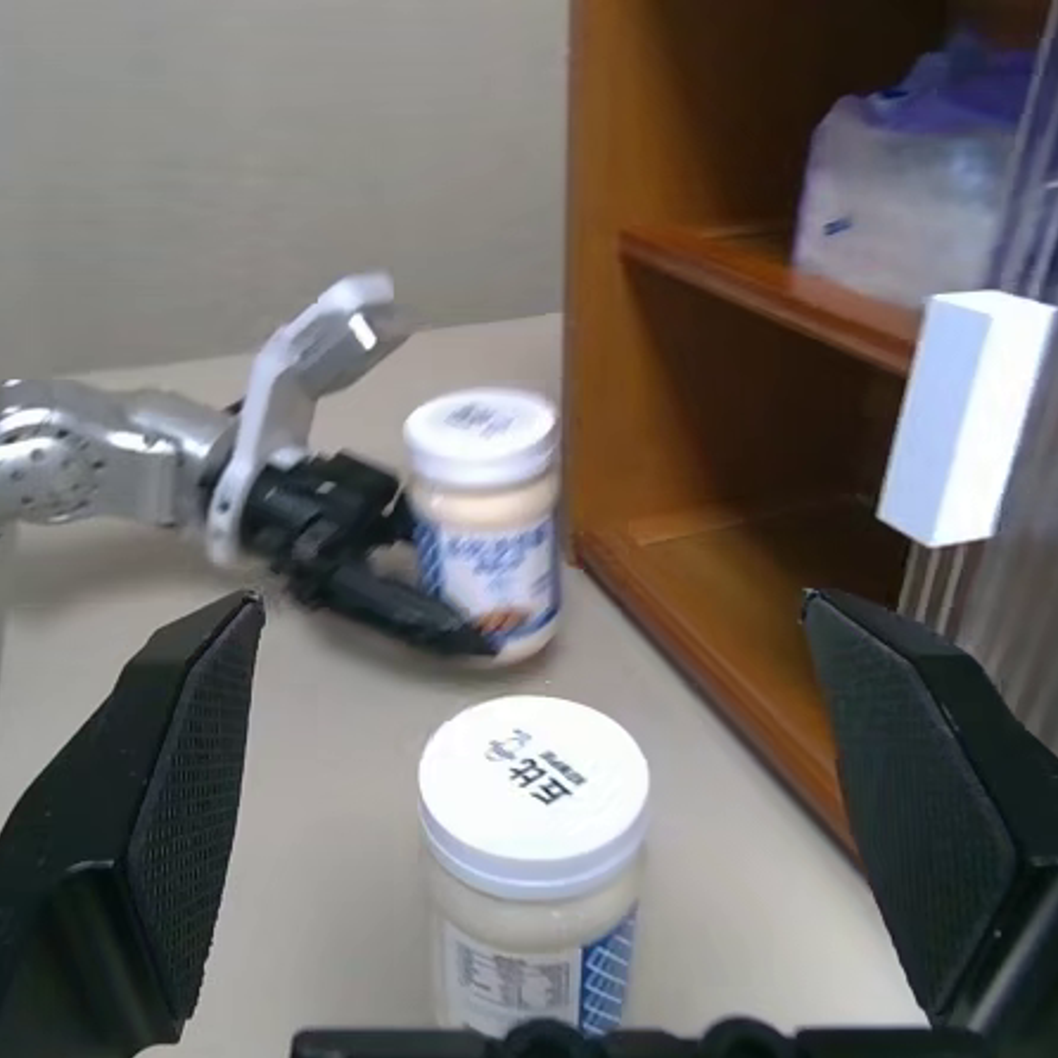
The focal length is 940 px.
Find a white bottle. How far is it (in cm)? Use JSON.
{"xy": [530, 781], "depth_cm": 21.4}
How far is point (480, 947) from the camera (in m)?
0.213
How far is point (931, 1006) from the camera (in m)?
0.078
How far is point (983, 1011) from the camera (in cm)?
7.3
